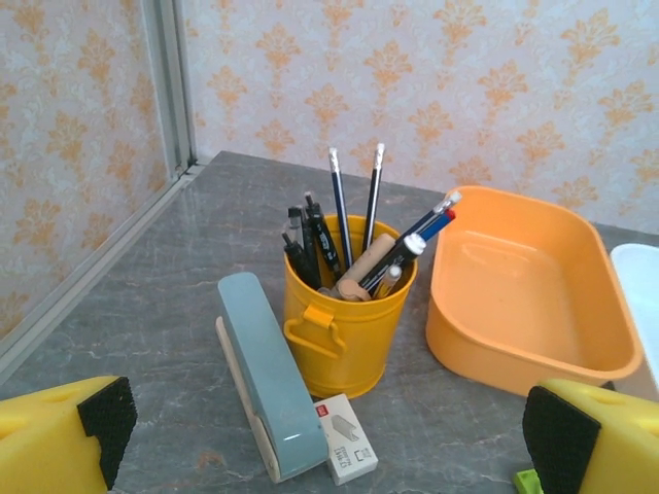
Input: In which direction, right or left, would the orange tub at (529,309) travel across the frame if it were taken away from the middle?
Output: Right.
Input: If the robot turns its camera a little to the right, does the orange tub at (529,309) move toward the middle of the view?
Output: Yes.
